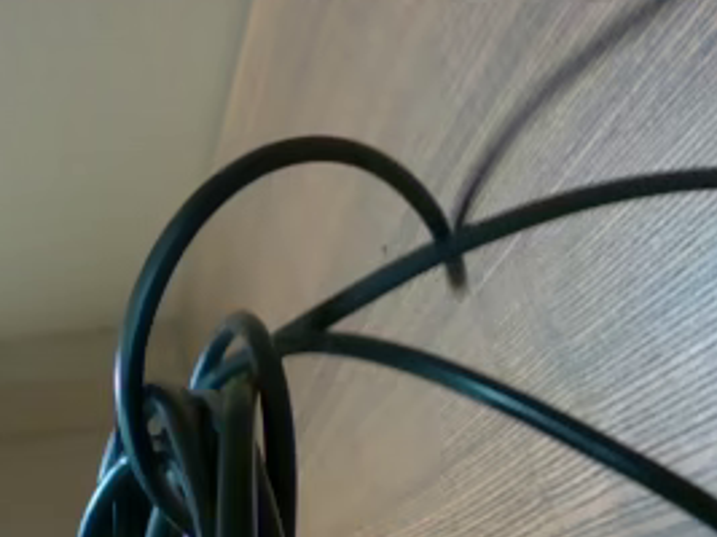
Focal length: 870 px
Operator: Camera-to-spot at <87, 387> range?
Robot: around 35.4 inches
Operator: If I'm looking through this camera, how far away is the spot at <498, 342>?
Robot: around 13.1 inches
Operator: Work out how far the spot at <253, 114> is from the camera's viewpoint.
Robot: around 23.1 inches
